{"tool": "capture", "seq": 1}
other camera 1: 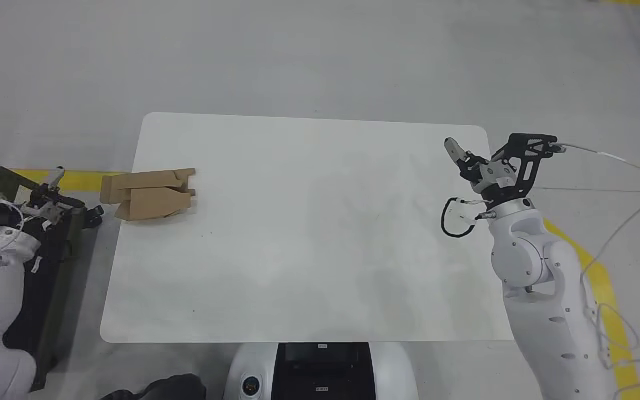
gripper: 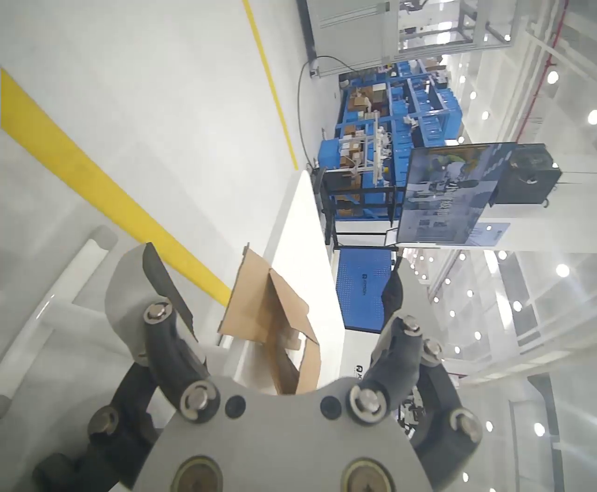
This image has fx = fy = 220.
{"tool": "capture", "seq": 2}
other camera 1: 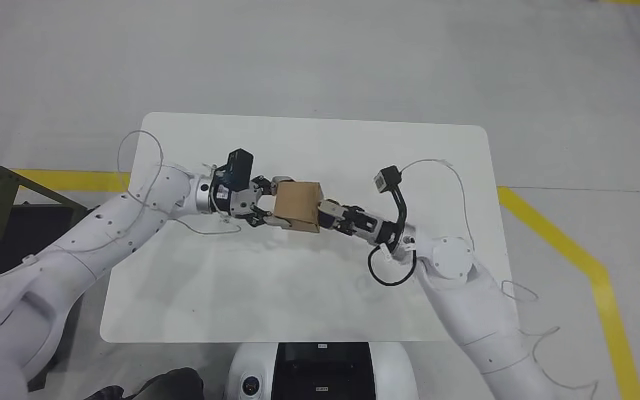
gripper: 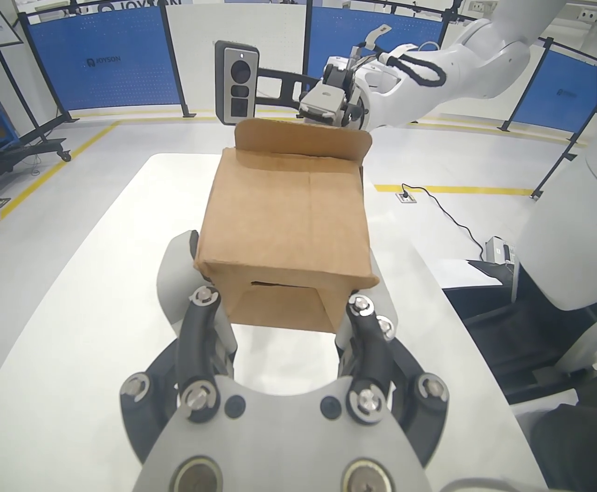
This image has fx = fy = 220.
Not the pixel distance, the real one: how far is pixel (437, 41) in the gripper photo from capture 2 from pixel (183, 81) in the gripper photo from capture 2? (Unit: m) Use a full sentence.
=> Taking depth into account, pixel (437, 41) in the gripper photo from capture 2 and pixel (183, 81) in the gripper photo from capture 2 are 2.97 metres apart.
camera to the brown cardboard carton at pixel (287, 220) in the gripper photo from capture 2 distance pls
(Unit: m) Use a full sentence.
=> The estimated depth of the brown cardboard carton at pixel (287, 220) in the gripper photo from capture 2 from the camera is 0.10 metres.
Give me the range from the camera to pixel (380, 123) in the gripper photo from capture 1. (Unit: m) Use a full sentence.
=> The picture puts pixel (380, 123) in the gripper photo from capture 1 at a depth of 4.01 metres.
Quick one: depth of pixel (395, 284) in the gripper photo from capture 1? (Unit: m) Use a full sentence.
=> Seen from the camera, pixel (395, 284) in the gripper photo from capture 1 lies at a depth of 0.11 metres.
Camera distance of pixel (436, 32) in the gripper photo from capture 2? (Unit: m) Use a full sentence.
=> The distance from the camera to pixel (436, 32) in the gripper photo from capture 2 is 2.28 metres.
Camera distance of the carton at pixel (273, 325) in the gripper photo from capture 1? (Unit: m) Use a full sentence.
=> The depth of the carton at pixel (273, 325) in the gripper photo from capture 1 is 0.25 metres.
